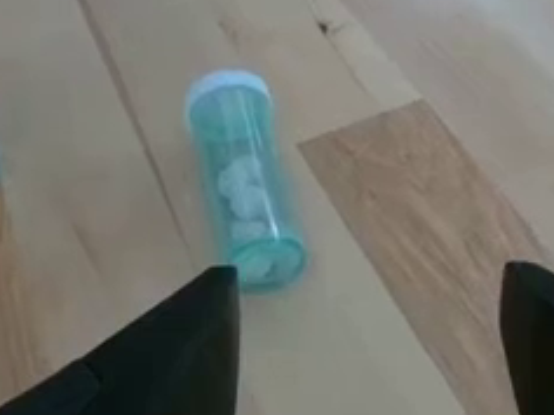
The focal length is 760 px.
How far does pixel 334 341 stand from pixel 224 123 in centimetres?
7.0

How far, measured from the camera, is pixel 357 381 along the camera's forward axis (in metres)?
0.19

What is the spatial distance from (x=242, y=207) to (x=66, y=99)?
0.286 ft

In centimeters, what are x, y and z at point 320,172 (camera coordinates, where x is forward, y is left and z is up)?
(23.1, -1.3, 1.1)

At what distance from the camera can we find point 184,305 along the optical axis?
0.302ft

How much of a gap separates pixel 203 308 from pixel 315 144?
0.15 metres

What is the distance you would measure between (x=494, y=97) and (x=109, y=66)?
13.3cm

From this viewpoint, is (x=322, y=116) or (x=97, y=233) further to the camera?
(x=322, y=116)

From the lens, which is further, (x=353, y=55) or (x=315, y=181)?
(x=353, y=55)

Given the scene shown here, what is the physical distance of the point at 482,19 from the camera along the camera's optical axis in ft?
0.89

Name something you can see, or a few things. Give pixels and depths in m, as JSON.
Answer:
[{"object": "teal bottle", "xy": [247, 207], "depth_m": 0.208}]

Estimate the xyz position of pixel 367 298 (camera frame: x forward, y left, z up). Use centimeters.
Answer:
(20.1, -2.4, -2.4)

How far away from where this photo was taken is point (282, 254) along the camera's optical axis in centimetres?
19.8

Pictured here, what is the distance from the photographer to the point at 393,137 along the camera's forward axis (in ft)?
0.78

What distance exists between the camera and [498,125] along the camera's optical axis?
0.24 metres

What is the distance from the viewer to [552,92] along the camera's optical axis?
24.5cm

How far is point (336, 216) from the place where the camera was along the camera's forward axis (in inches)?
8.63

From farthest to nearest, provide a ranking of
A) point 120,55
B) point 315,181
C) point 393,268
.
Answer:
1. point 120,55
2. point 315,181
3. point 393,268
